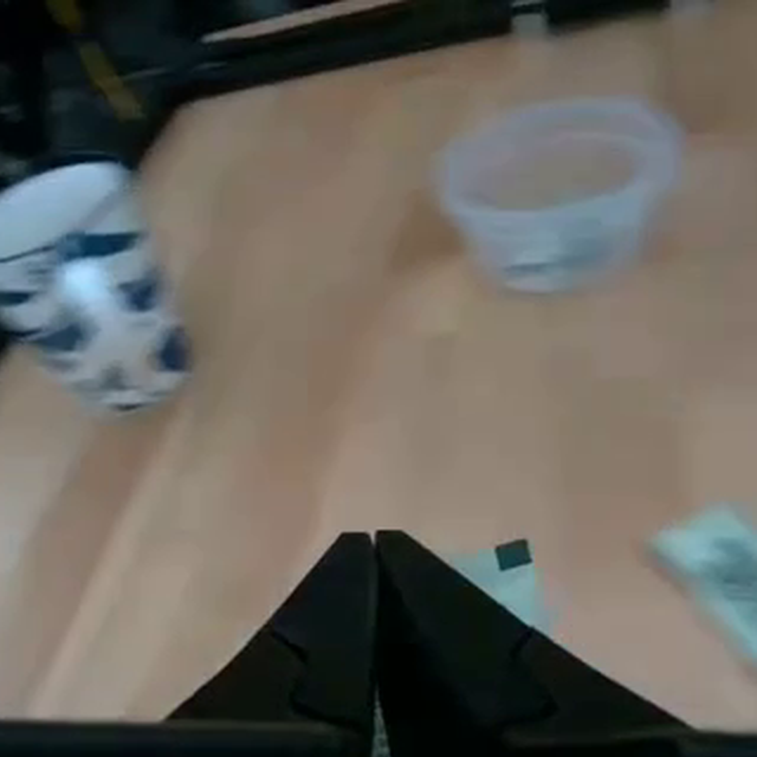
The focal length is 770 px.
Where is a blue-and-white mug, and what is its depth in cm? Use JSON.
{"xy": [50, 249], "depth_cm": 32.8}
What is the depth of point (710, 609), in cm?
24.0
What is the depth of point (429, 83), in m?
0.583
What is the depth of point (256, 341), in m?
0.417
